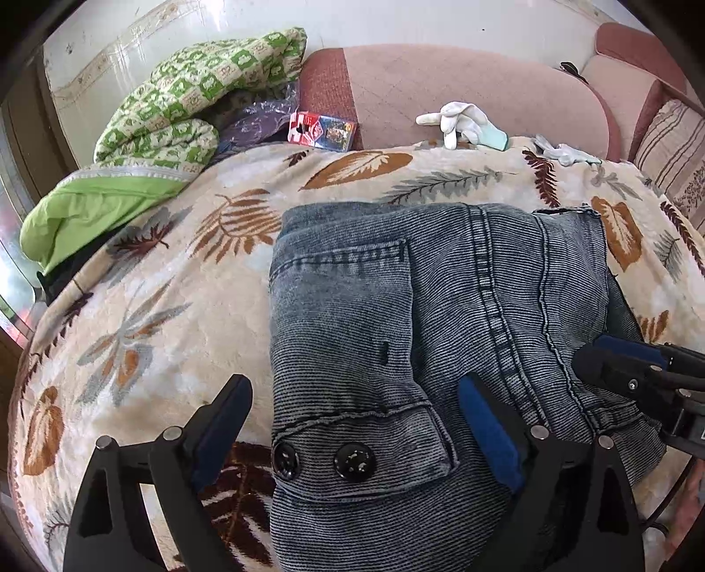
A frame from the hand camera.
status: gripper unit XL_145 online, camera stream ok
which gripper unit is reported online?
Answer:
Unit XL_145
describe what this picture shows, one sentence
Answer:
Black gripper jaws with blue pads are positioned around a folded grey-blue denim garment on a leaf-print blanket, with a green patterned quilt, a small box, white gloves and pink cushions behind it.
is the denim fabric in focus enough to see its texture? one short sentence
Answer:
Yes, the fine stripes and stitching on the denim are clearly visible.
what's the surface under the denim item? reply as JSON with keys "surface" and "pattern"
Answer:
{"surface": "cream blanket", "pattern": "brown and grey leaves"}
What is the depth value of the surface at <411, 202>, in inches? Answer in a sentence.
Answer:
It's about 10.3 inches away.
